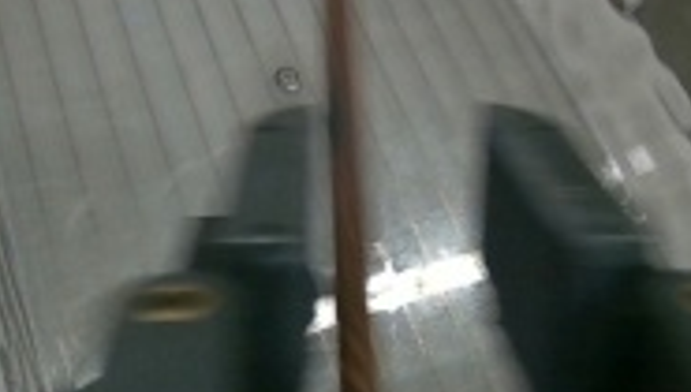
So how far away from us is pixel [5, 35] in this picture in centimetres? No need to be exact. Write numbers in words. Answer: Twenty centimetres.
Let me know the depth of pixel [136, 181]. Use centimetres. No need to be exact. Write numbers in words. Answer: Nineteen centimetres.
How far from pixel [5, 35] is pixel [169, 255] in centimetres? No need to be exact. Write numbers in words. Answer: Seven centimetres.
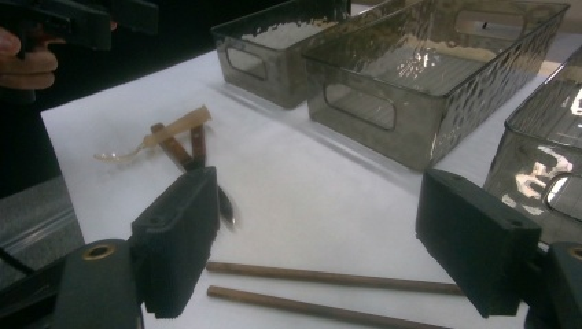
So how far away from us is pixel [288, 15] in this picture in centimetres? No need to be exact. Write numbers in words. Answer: Forty-nine centimetres.
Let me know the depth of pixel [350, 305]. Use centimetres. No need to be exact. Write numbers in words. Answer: Nineteen centimetres.
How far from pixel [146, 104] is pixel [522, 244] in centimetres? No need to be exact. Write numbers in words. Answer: Forty-six centimetres.
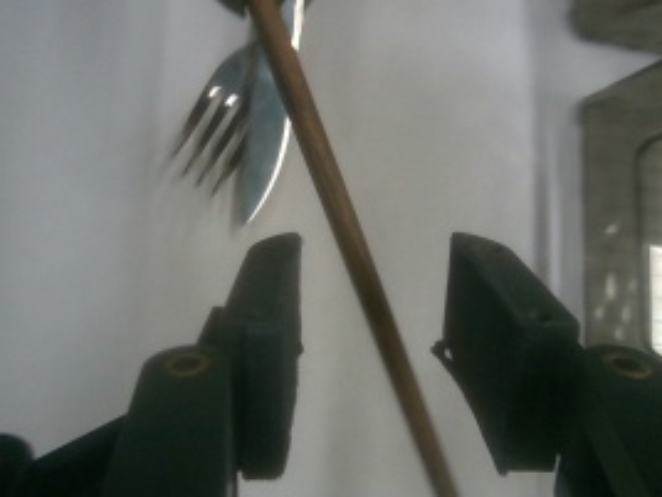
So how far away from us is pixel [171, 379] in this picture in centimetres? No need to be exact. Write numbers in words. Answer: Seven centimetres.
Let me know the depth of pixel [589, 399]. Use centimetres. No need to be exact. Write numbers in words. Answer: Seven centimetres.
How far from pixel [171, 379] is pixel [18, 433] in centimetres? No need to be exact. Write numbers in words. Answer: Twelve centimetres.
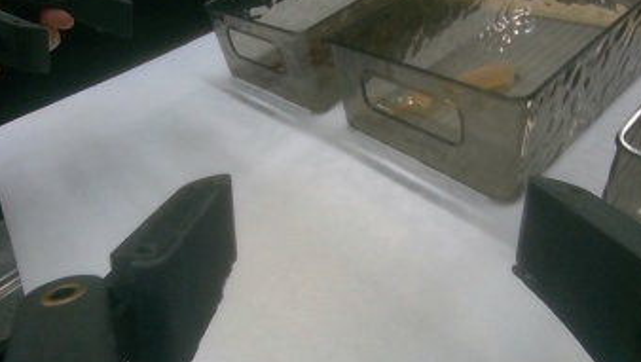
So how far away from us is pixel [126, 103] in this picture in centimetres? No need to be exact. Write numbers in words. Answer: Forty-five centimetres.
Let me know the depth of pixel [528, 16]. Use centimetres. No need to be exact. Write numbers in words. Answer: Forty-one centimetres.
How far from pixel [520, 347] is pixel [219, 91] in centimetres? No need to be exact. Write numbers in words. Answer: Thirty-five centimetres.
